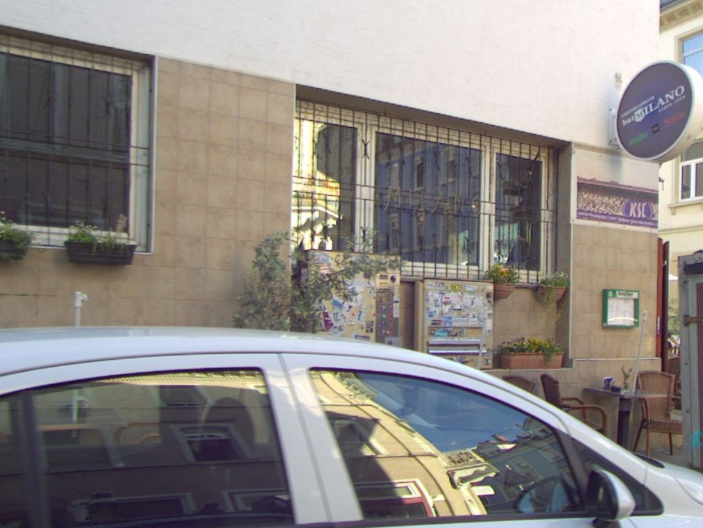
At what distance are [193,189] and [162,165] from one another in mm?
292

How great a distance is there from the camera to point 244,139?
5.79m

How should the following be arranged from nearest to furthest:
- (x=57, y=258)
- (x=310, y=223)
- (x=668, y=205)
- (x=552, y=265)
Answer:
1. (x=57, y=258)
2. (x=552, y=265)
3. (x=310, y=223)
4. (x=668, y=205)

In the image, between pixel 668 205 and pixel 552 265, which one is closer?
pixel 552 265

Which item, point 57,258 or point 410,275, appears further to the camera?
point 410,275

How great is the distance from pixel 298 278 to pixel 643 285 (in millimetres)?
4525

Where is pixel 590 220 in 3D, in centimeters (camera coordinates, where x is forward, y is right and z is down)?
(765, 269, -46)

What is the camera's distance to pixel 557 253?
298 inches

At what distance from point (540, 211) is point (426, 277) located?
6.44 ft

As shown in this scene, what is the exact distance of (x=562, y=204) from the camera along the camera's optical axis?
761cm

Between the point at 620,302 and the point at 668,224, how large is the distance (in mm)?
17728

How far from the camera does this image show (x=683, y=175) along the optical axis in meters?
25.4

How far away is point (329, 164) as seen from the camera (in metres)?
10.8

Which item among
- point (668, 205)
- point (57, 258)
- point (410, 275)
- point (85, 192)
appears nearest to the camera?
point (57, 258)

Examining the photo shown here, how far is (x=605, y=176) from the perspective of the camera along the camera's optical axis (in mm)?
7796

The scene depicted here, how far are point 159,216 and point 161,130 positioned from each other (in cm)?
65

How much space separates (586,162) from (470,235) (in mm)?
1667

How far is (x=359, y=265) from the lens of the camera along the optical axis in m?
4.87

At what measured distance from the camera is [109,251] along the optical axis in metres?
5.08

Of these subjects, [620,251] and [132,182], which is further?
[620,251]

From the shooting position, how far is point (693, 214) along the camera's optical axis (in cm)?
2277

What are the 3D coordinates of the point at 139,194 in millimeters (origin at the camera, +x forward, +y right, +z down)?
(5527, -1665, -517)

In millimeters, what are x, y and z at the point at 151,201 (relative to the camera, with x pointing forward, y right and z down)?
(5415, -1548, -454)
